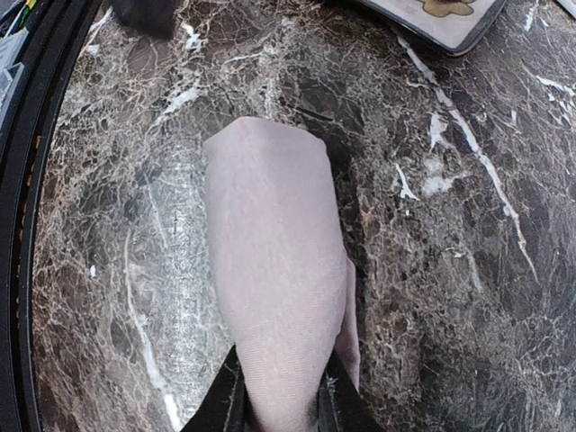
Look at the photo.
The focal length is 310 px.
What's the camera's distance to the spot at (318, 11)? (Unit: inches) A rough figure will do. 6
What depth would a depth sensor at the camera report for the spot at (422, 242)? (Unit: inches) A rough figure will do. 5
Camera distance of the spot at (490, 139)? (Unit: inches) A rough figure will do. 5
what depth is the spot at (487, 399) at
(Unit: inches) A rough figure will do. 4
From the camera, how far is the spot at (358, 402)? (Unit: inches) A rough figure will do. 3
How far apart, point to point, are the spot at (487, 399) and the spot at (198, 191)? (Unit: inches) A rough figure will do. 6
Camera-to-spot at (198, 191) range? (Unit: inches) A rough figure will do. 5
